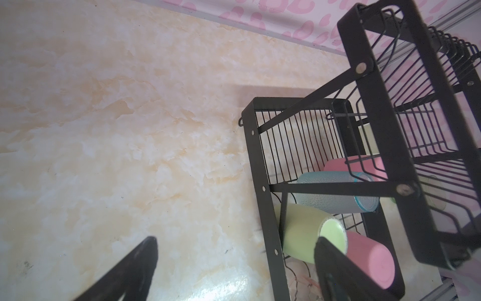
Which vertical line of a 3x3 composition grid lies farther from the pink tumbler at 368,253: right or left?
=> left
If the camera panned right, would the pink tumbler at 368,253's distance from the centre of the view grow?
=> no
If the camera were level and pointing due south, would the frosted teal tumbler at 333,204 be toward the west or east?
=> west
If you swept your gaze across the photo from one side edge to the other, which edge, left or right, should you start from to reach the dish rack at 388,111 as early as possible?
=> right
